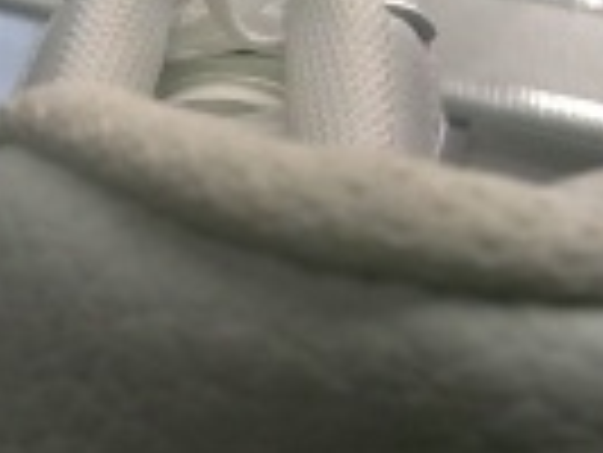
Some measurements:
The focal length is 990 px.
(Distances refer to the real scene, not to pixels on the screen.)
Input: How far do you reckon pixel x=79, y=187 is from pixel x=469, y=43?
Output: 36.5 centimeters
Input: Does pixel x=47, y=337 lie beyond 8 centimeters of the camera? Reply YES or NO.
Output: NO
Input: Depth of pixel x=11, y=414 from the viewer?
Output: 5.8 centimeters
